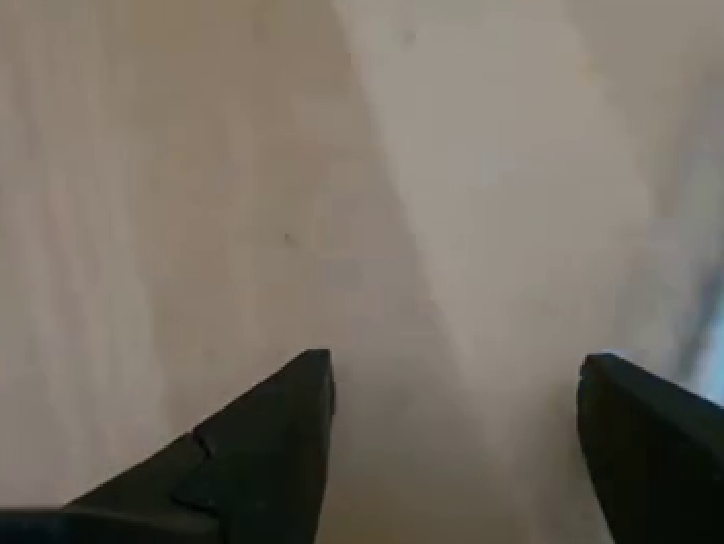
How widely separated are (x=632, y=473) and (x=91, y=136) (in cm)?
10.4

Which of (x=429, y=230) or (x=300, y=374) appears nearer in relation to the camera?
(x=300, y=374)

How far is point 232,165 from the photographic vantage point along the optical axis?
118 millimetres

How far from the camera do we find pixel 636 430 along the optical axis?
0.272ft

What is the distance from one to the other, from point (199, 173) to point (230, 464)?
0.214 ft

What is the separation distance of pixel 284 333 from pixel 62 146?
5.3 centimetres

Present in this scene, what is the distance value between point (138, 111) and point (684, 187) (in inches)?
3.96

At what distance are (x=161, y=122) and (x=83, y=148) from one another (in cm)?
1.4

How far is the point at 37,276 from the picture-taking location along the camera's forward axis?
0.367ft

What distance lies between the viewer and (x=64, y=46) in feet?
0.415

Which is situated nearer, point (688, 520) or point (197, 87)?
point (688, 520)

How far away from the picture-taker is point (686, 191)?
0.117 meters

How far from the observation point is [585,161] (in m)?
0.119

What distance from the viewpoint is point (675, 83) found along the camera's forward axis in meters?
0.124

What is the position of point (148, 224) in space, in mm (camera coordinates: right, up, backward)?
(-37, 8, -115)

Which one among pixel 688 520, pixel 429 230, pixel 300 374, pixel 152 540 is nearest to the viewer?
pixel 152 540

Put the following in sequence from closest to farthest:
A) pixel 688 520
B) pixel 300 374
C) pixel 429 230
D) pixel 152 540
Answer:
1. pixel 152 540
2. pixel 688 520
3. pixel 300 374
4. pixel 429 230

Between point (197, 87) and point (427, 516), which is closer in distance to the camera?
point (427, 516)

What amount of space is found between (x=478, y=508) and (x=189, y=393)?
0.159ft

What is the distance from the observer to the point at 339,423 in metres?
0.104

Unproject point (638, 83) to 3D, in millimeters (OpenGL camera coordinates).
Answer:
(53, 36, -124)

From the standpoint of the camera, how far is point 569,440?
10.3 centimetres

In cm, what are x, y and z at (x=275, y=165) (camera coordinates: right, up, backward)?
(-1.5, 1.9, -11.8)
